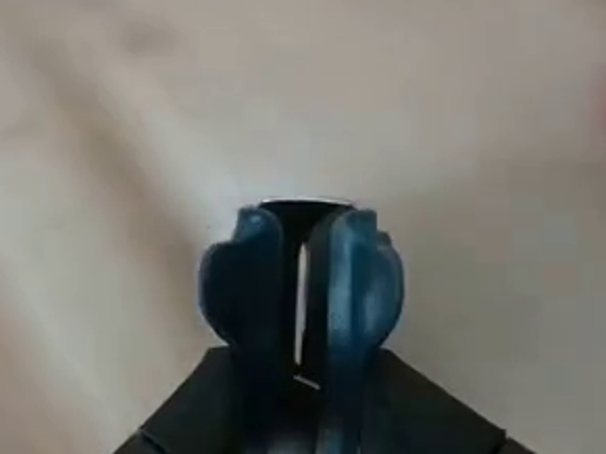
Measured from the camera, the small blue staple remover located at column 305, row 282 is 0.098 metres away.
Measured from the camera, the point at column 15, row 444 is 0.129 metres away.
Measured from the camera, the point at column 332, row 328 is 0.095 metres away.
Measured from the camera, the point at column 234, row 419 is 0.078 metres away.
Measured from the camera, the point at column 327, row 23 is 0.151 metres away.
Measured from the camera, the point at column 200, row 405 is 0.081 metres away.
